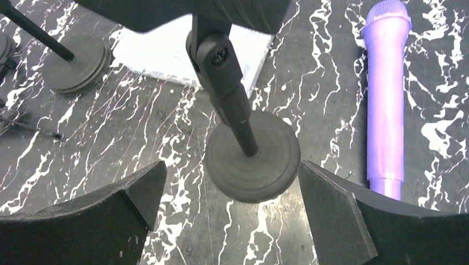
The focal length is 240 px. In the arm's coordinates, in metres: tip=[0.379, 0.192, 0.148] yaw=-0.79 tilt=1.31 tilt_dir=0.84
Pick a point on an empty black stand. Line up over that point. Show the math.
Empty black stand: at (253, 156)
Spot straight below the gripper: (253, 198)
Gap right in the picture ≈ 0.002 m
Gap up in the picture ≈ 0.043 m
Picture right, in the arm's axes = (cos(yaw), sin(yaw)) = (cos(-0.79), sin(-0.79)) = (0.704, -0.710)
Picture up, in the arm's axes = (-sin(yaw), cos(yaw)) = (0.710, 0.704)
Move = gap right × picture right + gap up × picture up = 0.002 × (0.704, -0.710) + 0.043 × (0.710, 0.704) = (0.032, 0.029) m
Goal = tip + move = (0.379, 0.192) + (0.032, 0.029) = (0.411, 0.221) m
Length of the move = √(0.032² + 0.029²) = 0.043 m
Lined up before moving (within 0.02 m)? 0.043 ≥ 0.02, so no
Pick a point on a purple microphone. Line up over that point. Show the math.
Purple microphone: at (385, 99)
Spot straight below the gripper: (253, 198)
Gap right in the picture ≈ 0.145 m
Gap up in the picture ≈ 0.090 m
Picture right, in the arm's axes = (cos(yaw), sin(yaw)) = (cos(-0.79), sin(-0.79)) = (0.704, -0.710)
Picture up, in the arm's axes = (-sin(yaw), cos(yaw)) = (0.710, 0.704)
Move = gap right × picture right + gap up × picture up = 0.145 × (0.704, -0.710) + 0.090 × (0.710, 0.704) = (0.166, -0.040) m
Goal = tip + move = (0.379, 0.192) + (0.166, -0.040) = (0.545, 0.152) m
Length of the move = √(0.166² + (-0.040)²) = 0.171 m
Lined up before moving (within 0.02 m)? 0.171 ≥ 0.02, so no
